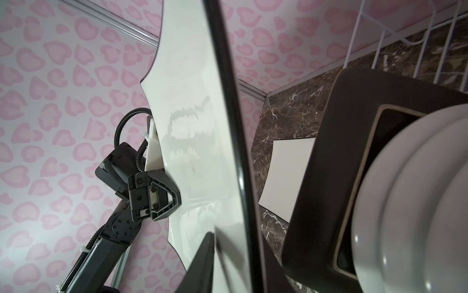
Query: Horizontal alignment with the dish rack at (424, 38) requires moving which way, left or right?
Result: right
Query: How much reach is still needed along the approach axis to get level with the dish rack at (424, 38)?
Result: 26.2 centimetres
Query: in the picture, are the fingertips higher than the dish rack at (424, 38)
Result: no
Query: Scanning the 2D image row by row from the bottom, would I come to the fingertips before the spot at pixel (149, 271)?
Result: no
